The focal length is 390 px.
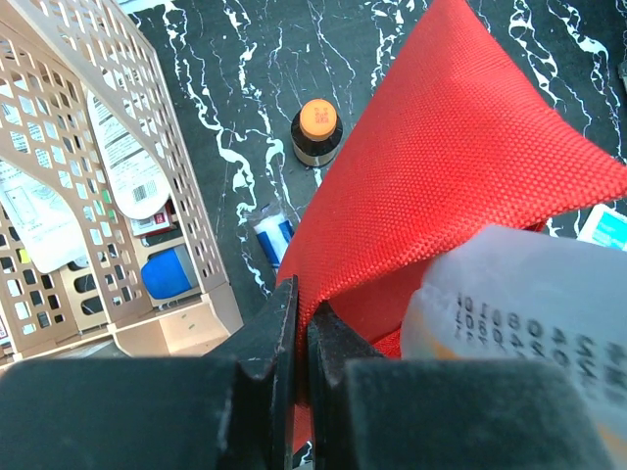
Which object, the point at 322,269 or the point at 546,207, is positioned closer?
the point at 546,207

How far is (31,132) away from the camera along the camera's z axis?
0.285m

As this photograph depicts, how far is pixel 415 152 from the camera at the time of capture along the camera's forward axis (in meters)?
0.117

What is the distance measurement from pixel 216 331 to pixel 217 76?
26.2cm

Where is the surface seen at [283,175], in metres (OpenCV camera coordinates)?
(-0.023, -0.064, 0.395)

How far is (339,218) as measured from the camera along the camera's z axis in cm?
13.3

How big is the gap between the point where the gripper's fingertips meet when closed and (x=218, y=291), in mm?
211

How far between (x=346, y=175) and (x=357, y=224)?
2.9 cm

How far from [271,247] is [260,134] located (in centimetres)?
11.9

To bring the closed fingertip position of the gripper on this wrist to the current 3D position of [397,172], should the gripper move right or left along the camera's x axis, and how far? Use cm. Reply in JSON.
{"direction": "right", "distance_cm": 3.0}

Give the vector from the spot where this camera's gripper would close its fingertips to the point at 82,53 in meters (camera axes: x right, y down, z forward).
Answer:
(-0.128, -0.126, 0.071)

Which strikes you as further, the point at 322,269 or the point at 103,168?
the point at 103,168

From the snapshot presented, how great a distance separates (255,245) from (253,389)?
0.355 meters

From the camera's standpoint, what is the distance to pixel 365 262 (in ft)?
0.367

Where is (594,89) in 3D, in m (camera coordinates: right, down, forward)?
(0.299, -0.154, 0.395)

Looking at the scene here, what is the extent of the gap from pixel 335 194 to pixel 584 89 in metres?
0.399

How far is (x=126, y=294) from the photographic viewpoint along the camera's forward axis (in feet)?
1.153

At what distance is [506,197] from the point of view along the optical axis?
0.303ft

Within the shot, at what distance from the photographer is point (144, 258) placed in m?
0.389

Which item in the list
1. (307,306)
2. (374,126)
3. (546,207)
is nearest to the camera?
(546,207)

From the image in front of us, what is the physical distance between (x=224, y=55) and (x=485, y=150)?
0.362 meters

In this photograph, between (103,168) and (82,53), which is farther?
(103,168)

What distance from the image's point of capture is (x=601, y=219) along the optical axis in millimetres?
395

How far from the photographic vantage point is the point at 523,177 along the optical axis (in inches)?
3.61

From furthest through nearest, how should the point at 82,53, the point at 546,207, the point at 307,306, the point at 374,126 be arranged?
the point at 82,53 > the point at 374,126 > the point at 307,306 > the point at 546,207

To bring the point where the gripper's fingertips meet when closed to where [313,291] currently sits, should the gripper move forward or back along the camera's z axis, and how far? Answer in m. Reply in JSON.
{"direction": "back", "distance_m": 0.029}

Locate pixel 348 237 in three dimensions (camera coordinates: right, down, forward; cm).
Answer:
(1.3, 0.0, 12.3)
